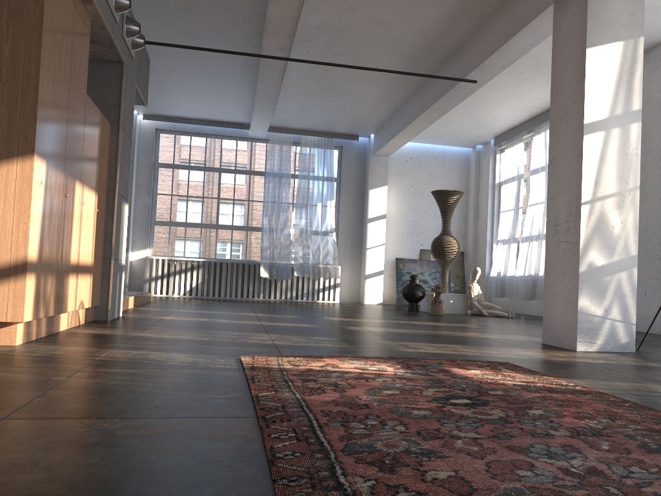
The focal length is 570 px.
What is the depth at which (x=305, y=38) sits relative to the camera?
26.9 ft

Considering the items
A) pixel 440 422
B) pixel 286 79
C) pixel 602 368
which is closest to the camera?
pixel 440 422

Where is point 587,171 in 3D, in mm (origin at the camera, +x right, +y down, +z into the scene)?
(2063, -791, 5079)

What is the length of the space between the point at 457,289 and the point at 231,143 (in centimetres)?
643

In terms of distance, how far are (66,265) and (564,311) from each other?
431 centimetres

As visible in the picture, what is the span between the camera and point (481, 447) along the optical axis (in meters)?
1.84

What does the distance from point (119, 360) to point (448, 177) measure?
39.0ft

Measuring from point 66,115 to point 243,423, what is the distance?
3437 millimetres

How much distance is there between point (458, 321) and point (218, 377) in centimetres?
581

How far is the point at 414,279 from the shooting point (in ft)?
35.3

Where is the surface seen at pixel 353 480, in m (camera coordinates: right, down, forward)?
(0.00, 0.57, 1.49)

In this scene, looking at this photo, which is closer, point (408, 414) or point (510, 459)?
point (510, 459)

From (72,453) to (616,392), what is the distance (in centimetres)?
258

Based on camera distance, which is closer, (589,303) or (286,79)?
(589,303)

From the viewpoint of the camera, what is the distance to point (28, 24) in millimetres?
3777

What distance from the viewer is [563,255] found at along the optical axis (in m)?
5.29

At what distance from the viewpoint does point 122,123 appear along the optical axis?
6047 mm

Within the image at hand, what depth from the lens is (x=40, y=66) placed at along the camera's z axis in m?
3.79

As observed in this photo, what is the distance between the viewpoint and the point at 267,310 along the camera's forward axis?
9.06 m

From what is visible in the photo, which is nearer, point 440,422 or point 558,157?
point 440,422

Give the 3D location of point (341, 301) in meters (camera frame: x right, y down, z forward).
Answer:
(-0.31, 0.97, 13.64)

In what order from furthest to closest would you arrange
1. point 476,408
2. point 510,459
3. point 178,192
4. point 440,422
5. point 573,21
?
point 178,192 → point 573,21 → point 476,408 → point 440,422 → point 510,459

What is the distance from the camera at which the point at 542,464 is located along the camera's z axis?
1.69m
